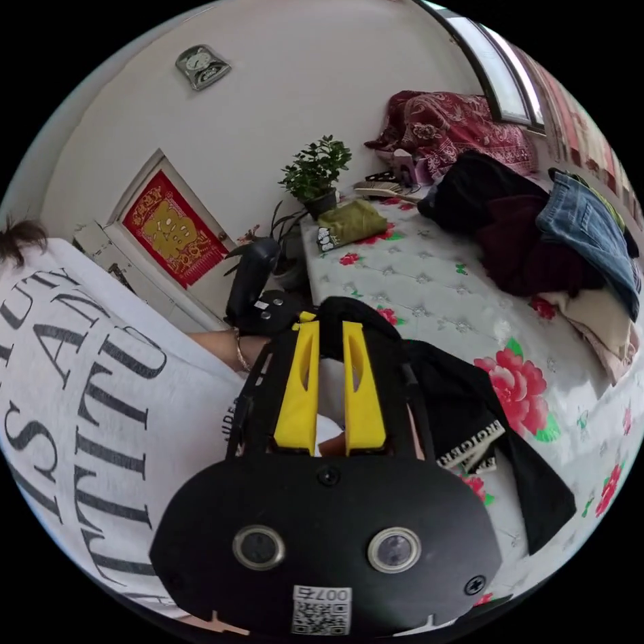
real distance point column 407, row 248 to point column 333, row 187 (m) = 0.73
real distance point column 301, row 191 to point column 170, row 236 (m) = 1.54
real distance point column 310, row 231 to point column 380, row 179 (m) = 0.71
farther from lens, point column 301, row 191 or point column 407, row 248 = point column 301, row 191
